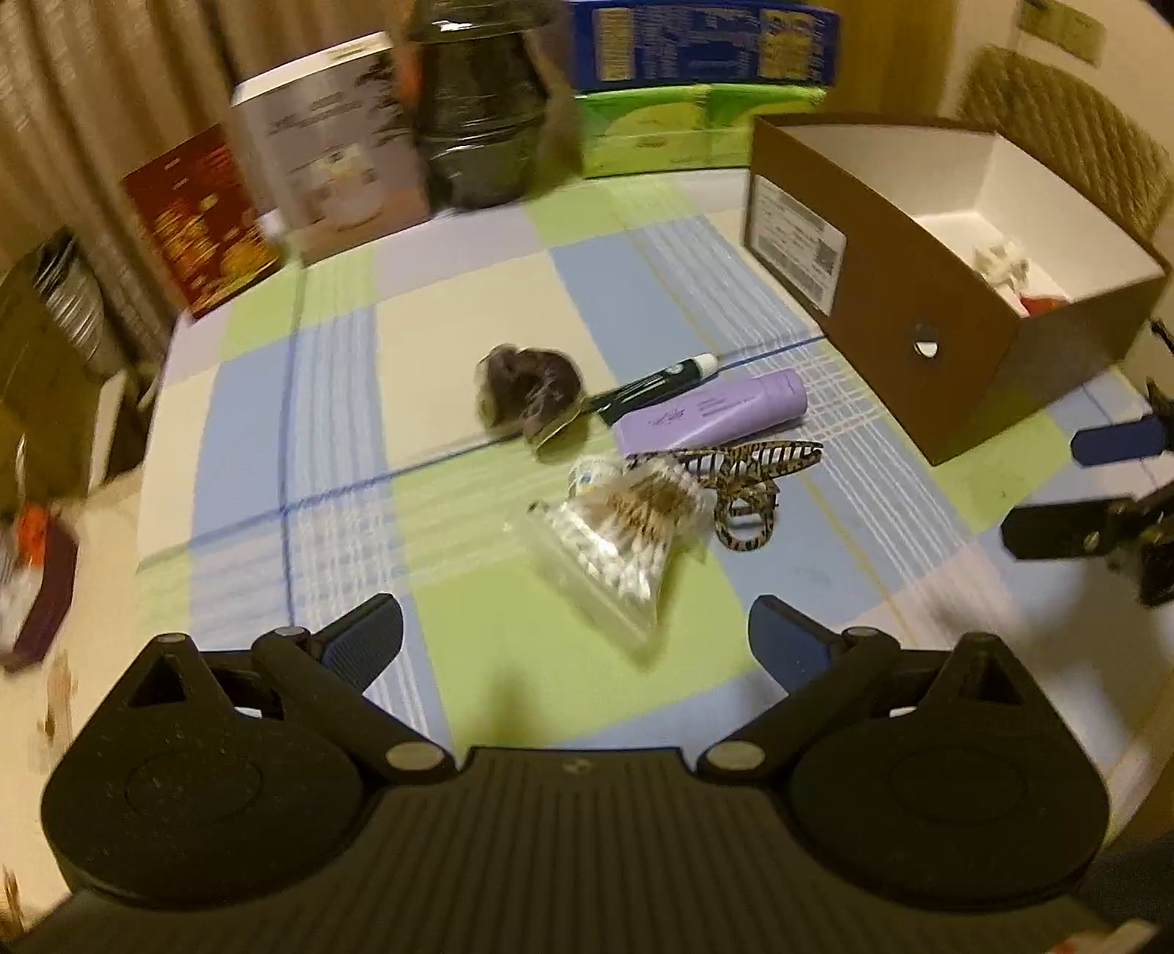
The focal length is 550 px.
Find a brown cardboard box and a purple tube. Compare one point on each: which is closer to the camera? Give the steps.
Brown cardboard box: pixel (870, 216), depth ≈ 25.8 cm
Purple tube: pixel (719, 412), depth ≈ 29.3 cm
Compare the depths: 25.8 < 29.3
Closer to the camera: brown cardboard box
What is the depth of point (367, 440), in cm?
32.3
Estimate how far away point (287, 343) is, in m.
0.385
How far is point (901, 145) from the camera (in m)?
0.362
